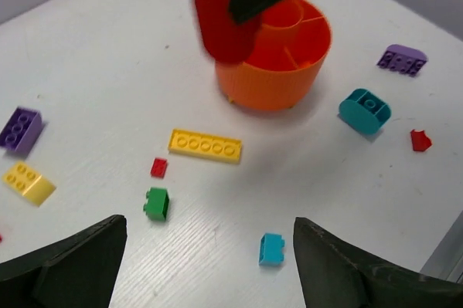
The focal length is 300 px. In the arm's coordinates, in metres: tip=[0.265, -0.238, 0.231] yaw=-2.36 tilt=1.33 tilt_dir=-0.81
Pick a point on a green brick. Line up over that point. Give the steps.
Green brick: at (155, 208)
Where the gripper would land: (204, 285)
Gap right in the image ≈ -0.058 m
Gap up in the image ≈ 0.080 m
Image right, in the arm's axes = (cos(yaw), sin(yaw)) = (cos(-2.36), sin(-2.36)) = (-0.710, -0.704)
Image up, in the arm's axes = (-sin(yaw), cos(yaw)) = (0.704, -0.710)
Move = gap right × image right + gap up × image up = -0.058 × (-0.710, -0.704) + 0.080 × (0.704, -0.710) = (0.098, -0.016) m
New position = tip + move = (0.265, -0.238) + (0.098, -0.016) = (0.363, -0.254) m
Distance to move = √(0.098² + (-0.016)²) = 0.099 m
Lined up to begin with (within 0.02 m)? 0.099 ≥ 0.02, so no
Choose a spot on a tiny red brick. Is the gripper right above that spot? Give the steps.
Tiny red brick: at (160, 164)
Where the gripper would land: (204, 285)
Gap right in the image ≈ -0.061 m
Gap up in the image ≈ 0.150 m
Image right, in the arm's axes = (cos(yaw), sin(yaw)) = (cos(-2.36), sin(-2.36)) = (-0.710, -0.704)
Image up, in the arm's axes = (-sin(yaw), cos(yaw)) = (0.704, -0.710)
Move = gap right × image right + gap up × image up = -0.061 × (-0.710, -0.704) + 0.150 × (0.704, -0.710) = (0.149, -0.064) m
New position = tip + move = (0.265, -0.238) + (0.149, -0.064) = (0.414, -0.302) m
Distance to move = √(0.149² + (-0.064)²) = 0.162 m
Lined up (within 0.02 m)? 0.162 ≥ 0.02, so no
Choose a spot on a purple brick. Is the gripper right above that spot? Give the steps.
Purple brick: at (21, 131)
Where the gripper would land: (204, 285)
Gap right in the image ≈ -0.243 m
Gap up in the image ≈ 0.185 m
Image right, in the arm's axes = (cos(yaw), sin(yaw)) = (cos(-2.36), sin(-2.36)) = (-0.710, -0.704)
Image up, in the arm's axes = (-sin(yaw), cos(yaw)) = (0.704, -0.710)
Move = gap right × image right + gap up × image up = -0.243 × (-0.710, -0.704) + 0.185 × (0.704, -0.710) = (0.303, 0.040) m
New position = tip + move = (0.265, -0.238) + (0.303, 0.040) = (0.568, -0.198) m
Distance to move = √(0.303² + 0.040²) = 0.306 m
Lined up (within 0.02 m)? 0.306 ≥ 0.02, so no
